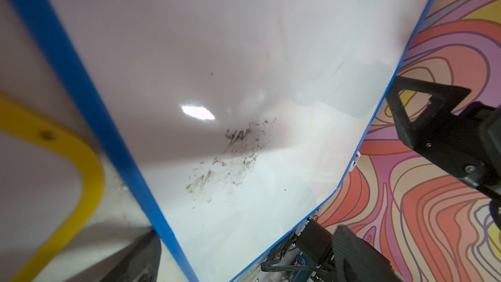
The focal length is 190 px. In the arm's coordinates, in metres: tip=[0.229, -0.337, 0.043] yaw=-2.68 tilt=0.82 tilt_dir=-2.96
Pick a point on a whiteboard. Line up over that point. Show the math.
Whiteboard: at (202, 55)
Spot straight below the gripper: (206, 205)
Gap right in the picture ≈ 0.006 m (as if seen from straight overhead; perspective puts the point's pixel left of the landing spot)
Gap up in the picture ≈ 0.080 m
Picture right, in the arm's axes = (cos(yaw), sin(yaw)) = (cos(-2.68), sin(-2.68)) = (-0.895, -0.445)
Picture up, in the arm's axes = (-sin(yaw), cos(yaw)) = (0.445, -0.895)
Move = gap right × picture right + gap up × picture up = 0.006 × (-0.895, -0.445) + 0.080 × (0.445, -0.895) = (0.030, -0.074) m
Goal = tip + move = (0.229, -0.337) + (0.030, -0.074) = (0.259, -0.411) m
Distance to move = √(0.030² + (-0.074)²) = 0.080 m
Lined up already (within 0.02 m)? 0.080 ≥ 0.02, so no
